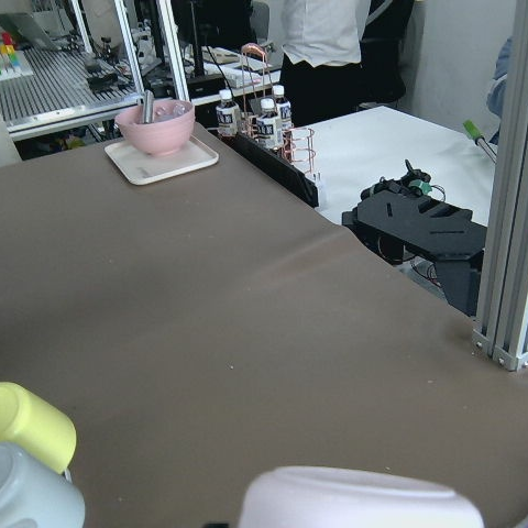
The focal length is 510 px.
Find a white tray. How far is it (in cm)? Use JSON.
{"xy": [143, 169], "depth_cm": 122.1}
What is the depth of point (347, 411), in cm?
56.0
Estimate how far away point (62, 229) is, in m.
1.006
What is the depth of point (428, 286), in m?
0.844
